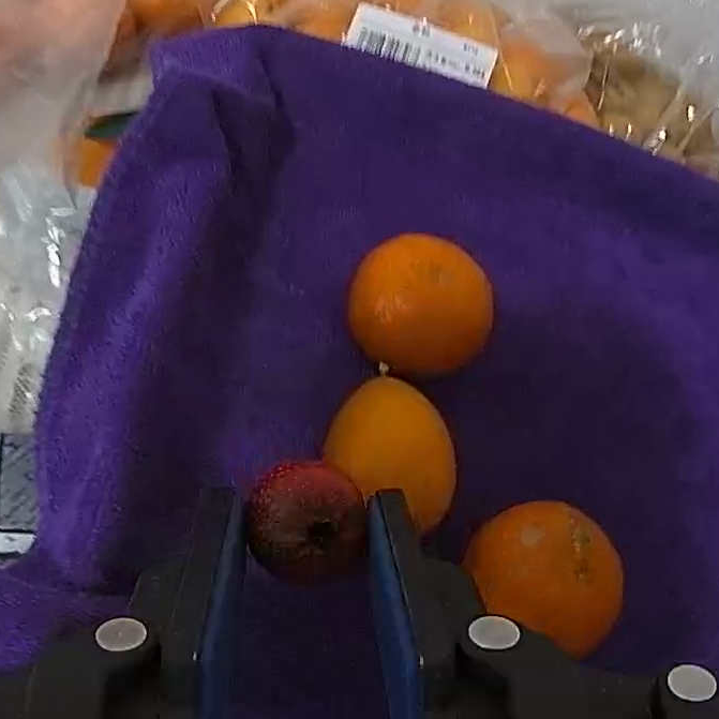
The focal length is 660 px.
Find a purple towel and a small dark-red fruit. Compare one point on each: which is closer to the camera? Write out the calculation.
Purple towel: at (615, 282), depth ≈ 22.4 cm
Small dark-red fruit: at (302, 520), depth ≈ 10.8 cm
Compare the depths: 10.8 < 22.4
Answer: small dark-red fruit
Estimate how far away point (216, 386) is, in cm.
16.3
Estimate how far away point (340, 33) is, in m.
0.227
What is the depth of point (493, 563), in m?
0.136
